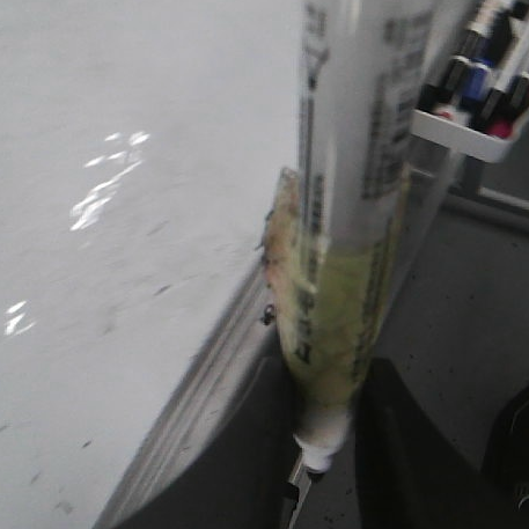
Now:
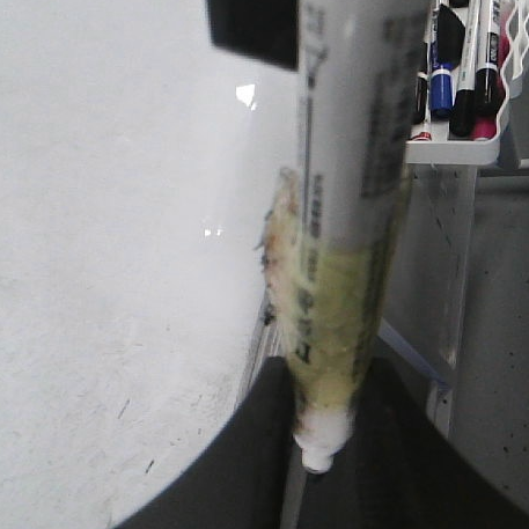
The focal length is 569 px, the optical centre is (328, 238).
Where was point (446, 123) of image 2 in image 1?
[466, 113]
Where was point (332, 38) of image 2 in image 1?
moved
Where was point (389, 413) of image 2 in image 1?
on the gripper
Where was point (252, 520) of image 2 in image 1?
on the gripper
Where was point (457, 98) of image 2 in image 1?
[487, 93]
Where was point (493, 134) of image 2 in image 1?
[506, 136]
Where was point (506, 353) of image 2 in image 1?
[408, 353]
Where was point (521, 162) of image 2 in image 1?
[481, 190]
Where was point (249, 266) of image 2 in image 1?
hidden
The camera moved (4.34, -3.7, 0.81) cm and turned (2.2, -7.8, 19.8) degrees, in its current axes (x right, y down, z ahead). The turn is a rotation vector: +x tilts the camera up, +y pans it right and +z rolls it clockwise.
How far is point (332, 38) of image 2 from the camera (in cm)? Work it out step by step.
Same point in image 1: it moved, so can't triangulate
Depth by eye ≈ 6.4 cm
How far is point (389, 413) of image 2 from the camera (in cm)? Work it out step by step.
Same point in image 1: it moves with the camera, so can't triangulate
Depth by eye ≈ 9.0 cm
